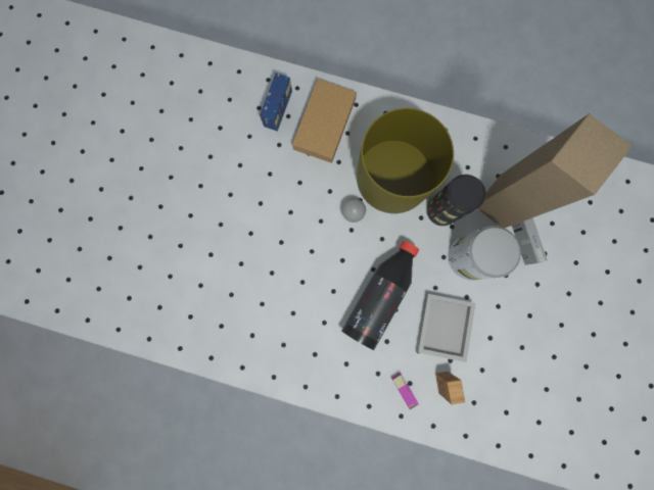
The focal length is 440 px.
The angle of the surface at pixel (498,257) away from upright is 90 degrees.
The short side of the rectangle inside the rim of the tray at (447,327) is 63 millimeters.
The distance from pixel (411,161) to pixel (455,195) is 159 millimeters.
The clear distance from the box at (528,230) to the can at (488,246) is 45 millimeters.
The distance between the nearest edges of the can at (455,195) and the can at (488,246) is 27 millimeters.
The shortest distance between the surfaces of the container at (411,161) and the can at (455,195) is 7 millimeters.
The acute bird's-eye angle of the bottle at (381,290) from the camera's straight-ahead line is 31 degrees.
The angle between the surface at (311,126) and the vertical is 90 degrees.
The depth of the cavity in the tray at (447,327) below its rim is 17 millimeters.
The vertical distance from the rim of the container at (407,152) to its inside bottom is 123 millimeters.
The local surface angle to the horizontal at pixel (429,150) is 89 degrees.
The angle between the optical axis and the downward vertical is 6 degrees.
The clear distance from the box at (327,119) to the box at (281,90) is 36 millimeters.
